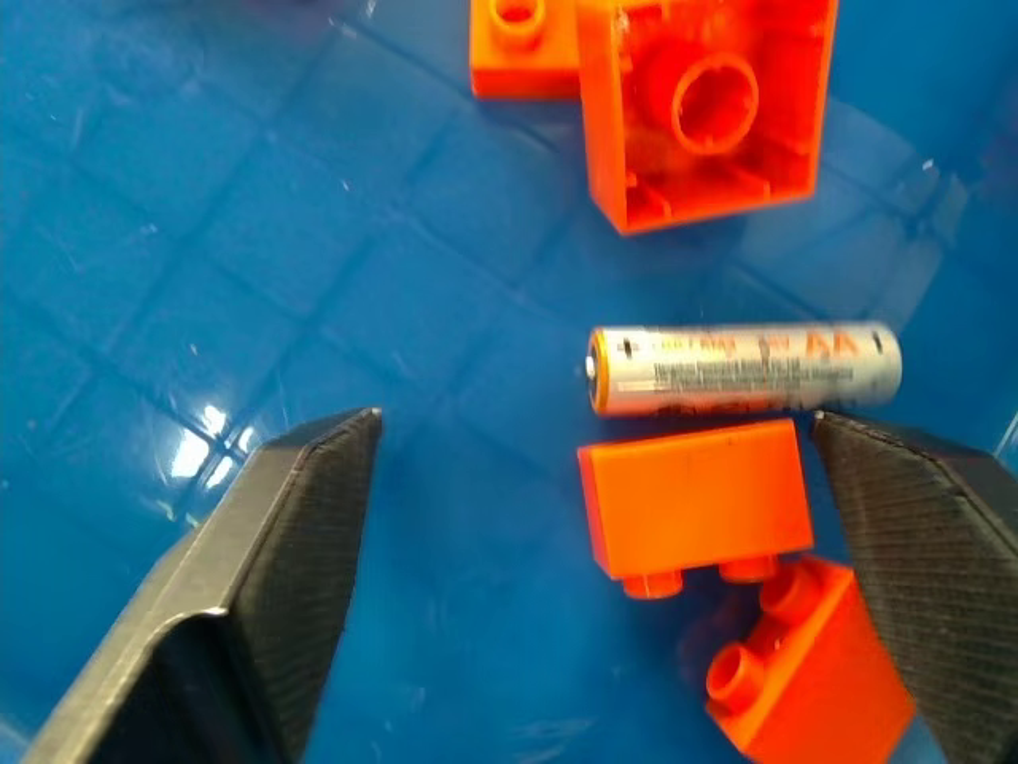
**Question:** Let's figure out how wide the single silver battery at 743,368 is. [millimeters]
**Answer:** around 14 millimeters

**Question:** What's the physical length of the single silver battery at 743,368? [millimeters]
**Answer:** around 53 millimeters

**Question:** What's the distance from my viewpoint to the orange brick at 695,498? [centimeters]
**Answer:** around 9.9 centimeters

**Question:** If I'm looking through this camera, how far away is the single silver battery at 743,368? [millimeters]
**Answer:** around 104 millimeters

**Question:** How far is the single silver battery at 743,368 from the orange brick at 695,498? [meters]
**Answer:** around 0.023 meters

